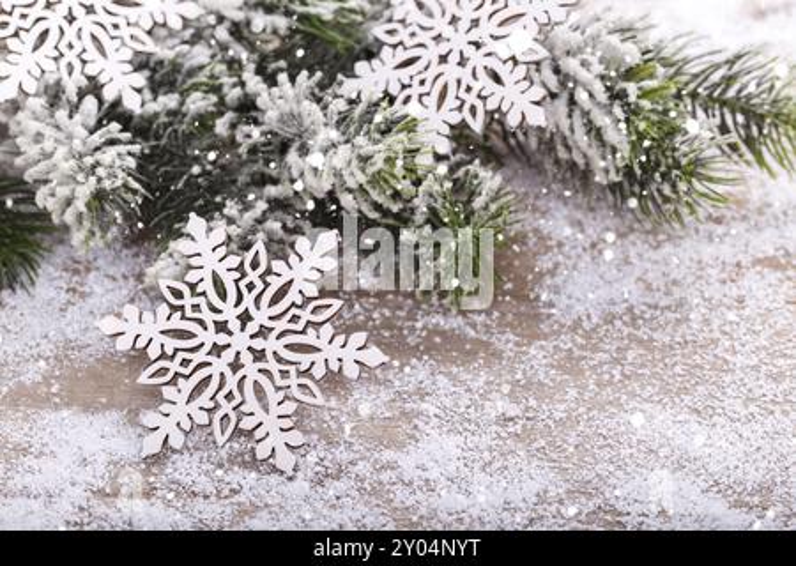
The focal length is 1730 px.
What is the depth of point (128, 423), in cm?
64.2
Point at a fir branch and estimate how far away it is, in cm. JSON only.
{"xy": [657, 115], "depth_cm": 65.0}
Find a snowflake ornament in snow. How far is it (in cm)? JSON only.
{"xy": [241, 344], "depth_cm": 64.5}
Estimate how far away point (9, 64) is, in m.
0.653
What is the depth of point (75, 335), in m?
0.667
